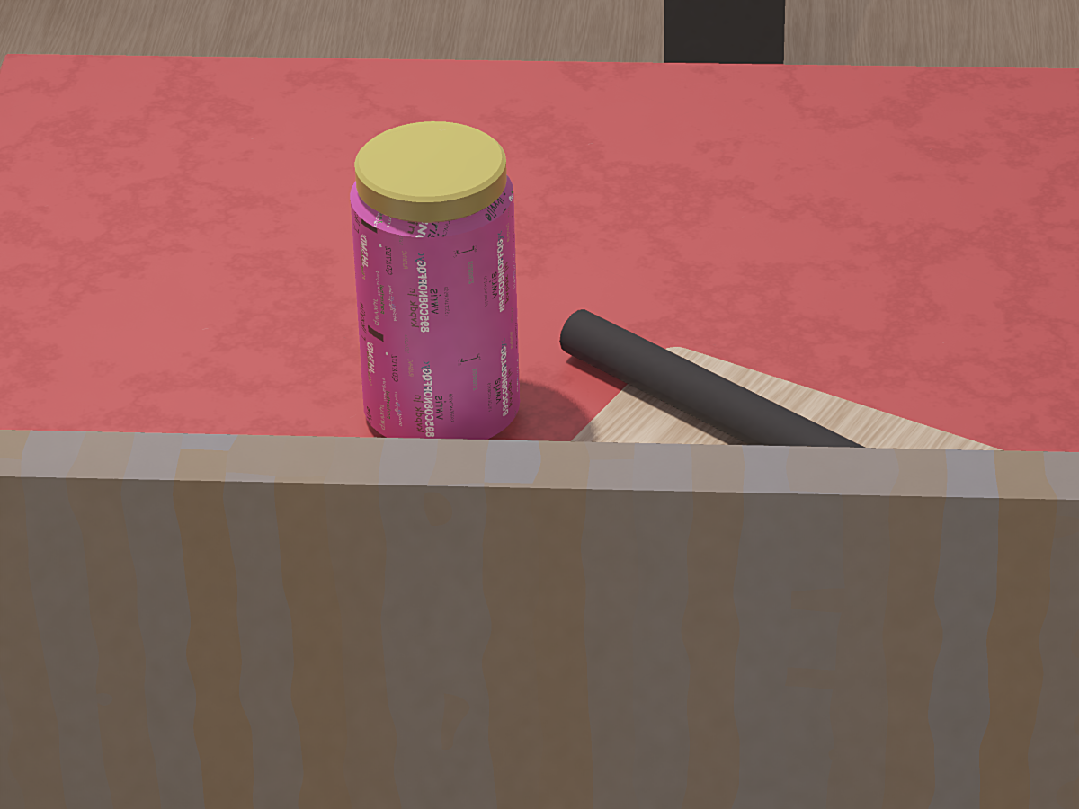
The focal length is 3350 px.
> the surface at <949, 637> vs the jar at <436, 282>, which is further away
jar at <436, 282>
> I'd like to know which is nearer the camera: the surface at <893, 74> or the surface at <945, 416>.
surface at <945, 416>
> Which is more close to camera, the surface at <526, 191> or the surface at <415, 327>?
surface at <415, 327>
> what is distance of the surface at <598, 341> to the camera
Give it in meters.
1.74
> what depth is the surface at <381, 319> at
Give it in meters.
1.65
